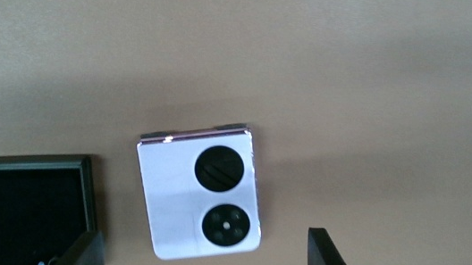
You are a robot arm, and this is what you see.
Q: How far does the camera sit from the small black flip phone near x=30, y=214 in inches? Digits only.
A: 9.1
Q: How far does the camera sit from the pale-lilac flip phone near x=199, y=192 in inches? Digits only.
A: 9.1
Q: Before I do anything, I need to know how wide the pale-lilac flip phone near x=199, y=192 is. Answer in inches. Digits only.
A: 2.9
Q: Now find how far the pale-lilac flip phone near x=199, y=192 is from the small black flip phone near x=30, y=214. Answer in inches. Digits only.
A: 4.5
